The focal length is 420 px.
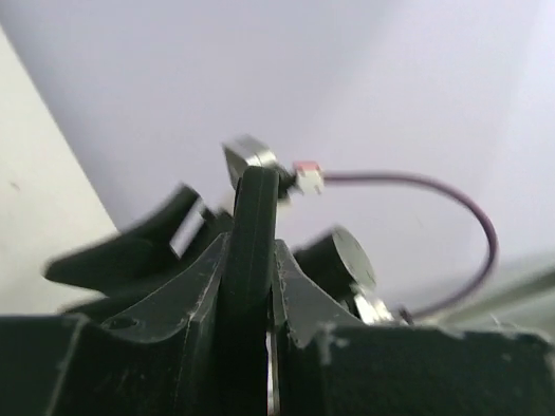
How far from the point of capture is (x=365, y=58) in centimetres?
76.2

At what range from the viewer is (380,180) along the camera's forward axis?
2.734 ft

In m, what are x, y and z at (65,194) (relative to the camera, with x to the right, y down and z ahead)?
(-0.351, -0.022, 0.673)

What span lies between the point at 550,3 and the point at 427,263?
1.774 ft

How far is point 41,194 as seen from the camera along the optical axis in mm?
617

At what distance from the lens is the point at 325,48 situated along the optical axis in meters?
0.752

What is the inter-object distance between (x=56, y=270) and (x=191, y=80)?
54.7 centimetres

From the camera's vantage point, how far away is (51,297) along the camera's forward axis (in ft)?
1.826

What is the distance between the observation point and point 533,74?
0.789 meters

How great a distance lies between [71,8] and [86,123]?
200 mm

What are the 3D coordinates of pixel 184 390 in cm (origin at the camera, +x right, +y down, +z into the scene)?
(-1.4, 2.7, 6.3)

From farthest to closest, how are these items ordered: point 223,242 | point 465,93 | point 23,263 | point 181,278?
1. point 465,93
2. point 23,263
3. point 223,242
4. point 181,278

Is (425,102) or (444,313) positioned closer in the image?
(425,102)

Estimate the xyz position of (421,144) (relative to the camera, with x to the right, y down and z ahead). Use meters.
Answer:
(0.280, -0.125, 0.815)

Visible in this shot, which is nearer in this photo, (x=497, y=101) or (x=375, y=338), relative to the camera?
(x=375, y=338)

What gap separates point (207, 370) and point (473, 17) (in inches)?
33.53

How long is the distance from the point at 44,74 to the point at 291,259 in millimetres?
797

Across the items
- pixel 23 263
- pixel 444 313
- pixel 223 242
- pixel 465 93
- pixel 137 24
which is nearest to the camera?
pixel 223 242

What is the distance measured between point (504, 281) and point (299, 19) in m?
0.695

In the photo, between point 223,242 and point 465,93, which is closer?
point 223,242

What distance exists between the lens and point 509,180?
0.846m

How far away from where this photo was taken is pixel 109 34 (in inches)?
28.55

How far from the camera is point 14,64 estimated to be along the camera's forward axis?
67.5 cm
